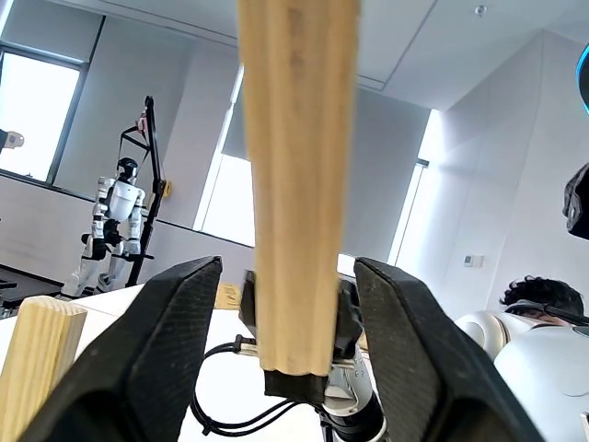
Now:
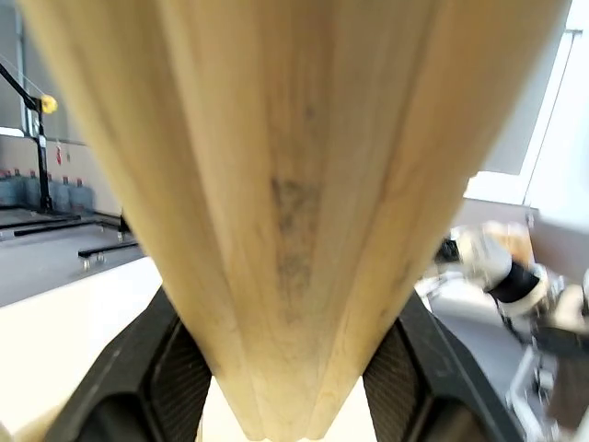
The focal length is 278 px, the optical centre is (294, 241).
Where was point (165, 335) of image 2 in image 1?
on the gripper
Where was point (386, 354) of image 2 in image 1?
on the gripper
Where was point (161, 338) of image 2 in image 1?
on the gripper
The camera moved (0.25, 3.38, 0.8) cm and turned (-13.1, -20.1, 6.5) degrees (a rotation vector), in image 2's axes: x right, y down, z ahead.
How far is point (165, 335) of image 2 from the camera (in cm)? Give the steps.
Same point in image 1: it moves with the camera, so can't triangulate
Depth ≈ 5.8 cm
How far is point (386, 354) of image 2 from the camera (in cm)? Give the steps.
Same point in image 1: it moves with the camera, so can't triangulate
Depth ≈ 6.4 cm
